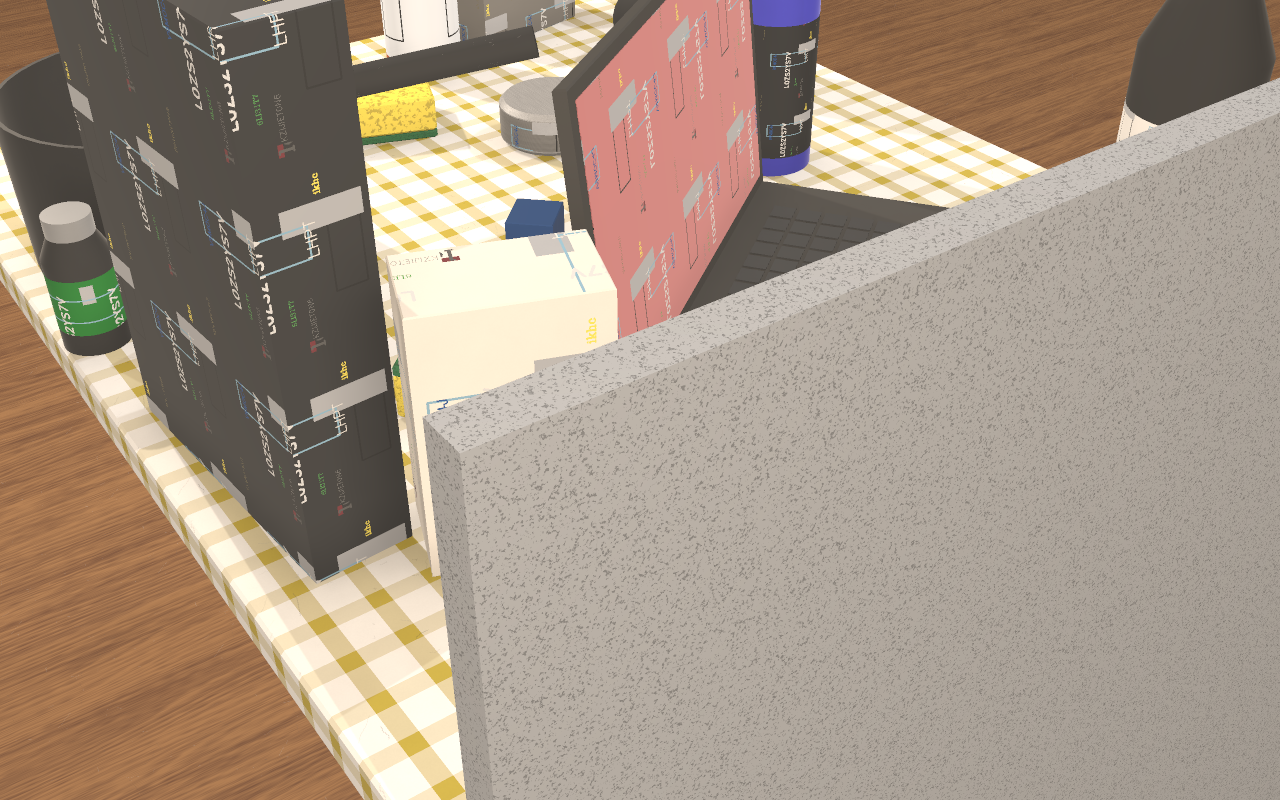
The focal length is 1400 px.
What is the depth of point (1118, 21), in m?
3.36
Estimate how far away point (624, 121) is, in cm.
76.1
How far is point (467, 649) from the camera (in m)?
0.41
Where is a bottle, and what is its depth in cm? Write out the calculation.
Pixel: (82, 281)
Endpoints: (61, 203), (99, 354)
Span in pixels = sqrt((99 - 61)^2 + (354 - 203)^2) = 156 px
True span: about 9.7 cm
Distance from the camera = focal length * true span / span in pixels = 1400 * 9.7 / 156 = 87.1 cm
